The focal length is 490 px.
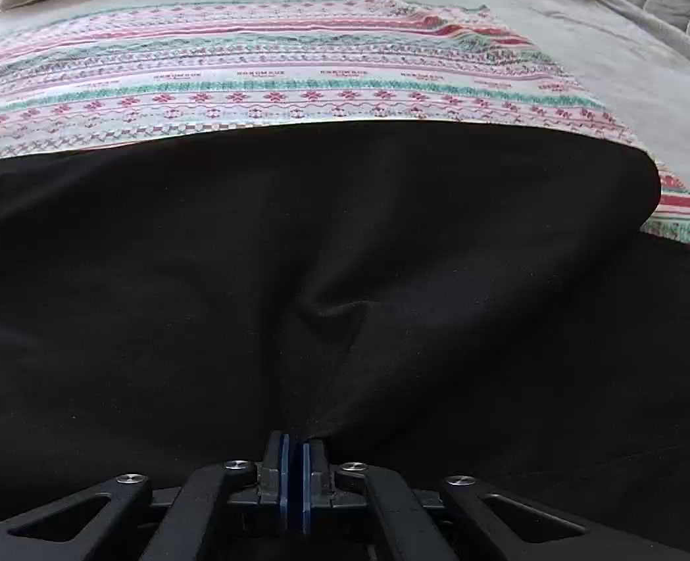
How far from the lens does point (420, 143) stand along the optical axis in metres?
0.208

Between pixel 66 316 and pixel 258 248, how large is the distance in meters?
0.073

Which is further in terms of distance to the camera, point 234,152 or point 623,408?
point 234,152

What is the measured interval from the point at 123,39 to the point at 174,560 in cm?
48.0

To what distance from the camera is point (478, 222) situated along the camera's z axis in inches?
7.34

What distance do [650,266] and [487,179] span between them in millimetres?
98

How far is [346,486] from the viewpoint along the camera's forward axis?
94mm

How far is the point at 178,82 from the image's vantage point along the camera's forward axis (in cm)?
32.9

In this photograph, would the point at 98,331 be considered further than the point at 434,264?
No

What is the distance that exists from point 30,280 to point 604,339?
220 millimetres

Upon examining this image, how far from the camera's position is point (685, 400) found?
16.6 centimetres

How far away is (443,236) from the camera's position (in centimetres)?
18.2

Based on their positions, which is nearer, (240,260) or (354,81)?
(240,260)

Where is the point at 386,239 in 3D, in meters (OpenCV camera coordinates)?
(0.015, -0.015, 0.178)

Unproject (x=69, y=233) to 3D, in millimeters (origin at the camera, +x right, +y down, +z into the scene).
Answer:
(-108, -21, 172)

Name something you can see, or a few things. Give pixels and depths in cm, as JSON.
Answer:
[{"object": "black pants", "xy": [235, 279], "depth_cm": 16.6}]

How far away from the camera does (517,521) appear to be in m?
0.074

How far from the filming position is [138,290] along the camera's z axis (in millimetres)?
161
